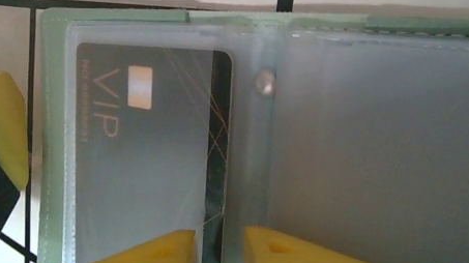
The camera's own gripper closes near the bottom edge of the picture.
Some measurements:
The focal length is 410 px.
Operator: How much do the fingers need to go left or right to get in line with the open card holder @ (398,157) in inches?
Robot: Maybe 1.4in right.
Operator: Please tell me how far I should go up or down in the tool frame to center on the open card holder @ (398,157). [inches]
Robot: Offset is 1.1in up.
